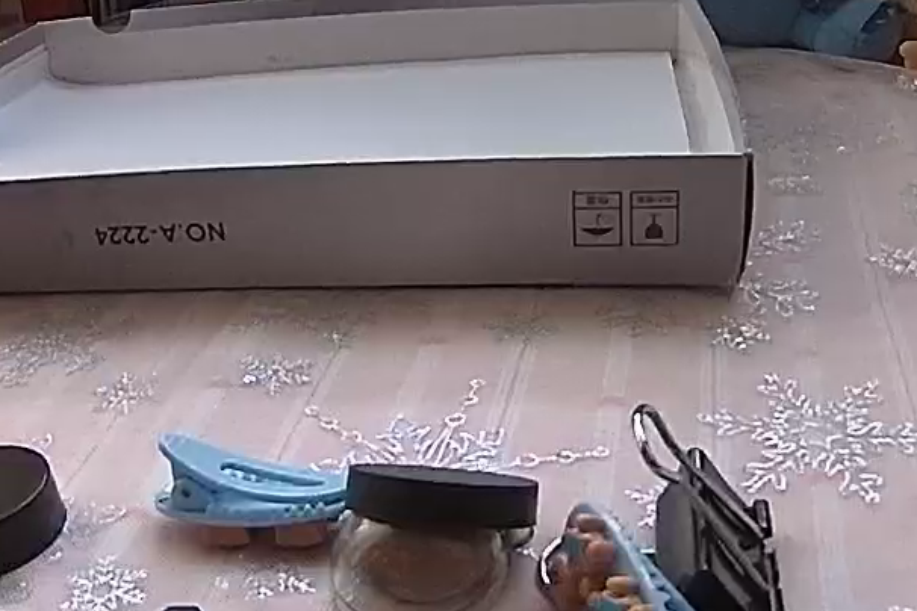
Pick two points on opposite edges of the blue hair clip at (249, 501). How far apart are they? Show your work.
Real size ≈ 3.1 cm
Endpoints: (172, 481), (333, 524)
Apparent size = sqrt((333 - 172)^2 + (524 - 481)^2) = 167 px
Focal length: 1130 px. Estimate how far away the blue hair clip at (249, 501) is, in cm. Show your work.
Depth = focal length * real size / apparent size = 1130 * 3.1 / 167 = 21.0 cm
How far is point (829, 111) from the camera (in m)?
0.408
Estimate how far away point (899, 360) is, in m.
0.254
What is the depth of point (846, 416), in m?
0.235
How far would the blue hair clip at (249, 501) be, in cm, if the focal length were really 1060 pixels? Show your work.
Depth = focal length * real size / apparent size = 1060 * 3.1 / 167 = 19.7 cm
